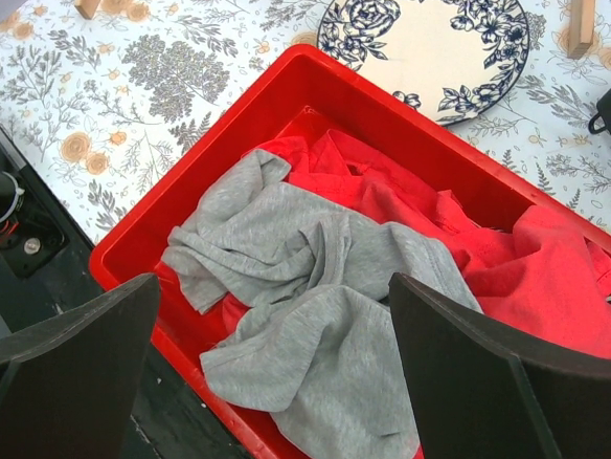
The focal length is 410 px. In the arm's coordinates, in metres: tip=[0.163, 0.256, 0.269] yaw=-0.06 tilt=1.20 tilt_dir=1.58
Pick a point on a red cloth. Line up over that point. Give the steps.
Red cloth: pixel (538, 278)
Going straight down, the gripper lands at: (309, 321)
Error right in the image ~ 0.133 m
Error up in the image ~ 0.019 m
Image right, in the arm's axes = (cos(yaw), sin(yaw)) = (cos(-0.06), sin(-0.06)) = (0.998, -0.060)
Image up, in the arm's axes = (-sin(yaw), cos(yaw)) = (0.060, 0.998)
Move = error right * image right + error up * image up = 0.133 * (0.998, -0.060) + 0.019 * (0.060, 0.998) = (0.134, 0.011) m
Goal = tip + move = (0.163, 0.256) + (0.134, 0.011) = (0.297, 0.267) m
Length of the move = sqrt(0.134**2 + 0.011**2) = 0.134 m
Lined up to begin with (within 0.02 m)? 0.134 >= 0.02, so no
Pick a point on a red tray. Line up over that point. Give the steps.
Red tray: pixel (308, 94)
Going straight down, the gripper lands at: (309, 321)
Error right in the image ~ -0.006 m
Error up in the image ~ 0.243 m
Image right, in the arm's axes = (cos(yaw), sin(yaw)) = (cos(-0.06), sin(-0.06)) = (0.998, -0.060)
Image up, in the arm's axes = (-sin(yaw), cos(yaw)) = (0.060, 0.998)
Move = error right * image right + error up * image up = -0.006 * (0.998, -0.060) + 0.243 * (0.060, 0.998) = (0.009, 0.243) m
Goal = tip + move = (0.163, 0.256) + (0.009, 0.243) = (0.172, 0.499) m
Length of the move = sqrt(0.009**2 + 0.243**2) = 0.243 m
Lined up to begin with (within 0.02 m)? 0.243 >= 0.02, so no
